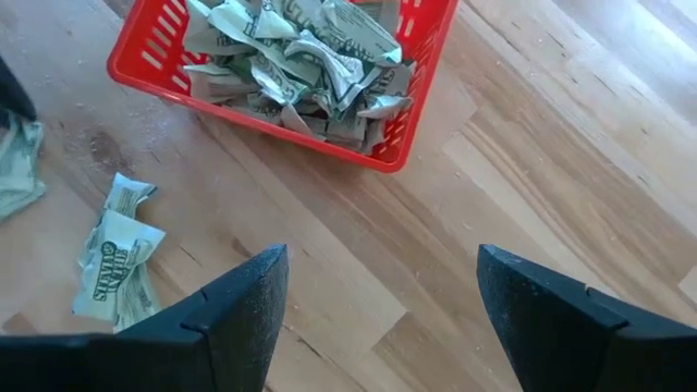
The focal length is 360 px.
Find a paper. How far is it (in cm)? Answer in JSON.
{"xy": [23, 188], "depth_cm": 22.5}
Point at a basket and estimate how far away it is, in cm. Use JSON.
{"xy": [148, 56], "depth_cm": 18.8}
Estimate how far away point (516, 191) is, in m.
0.230
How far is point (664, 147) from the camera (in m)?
0.236
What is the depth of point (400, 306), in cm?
22.0
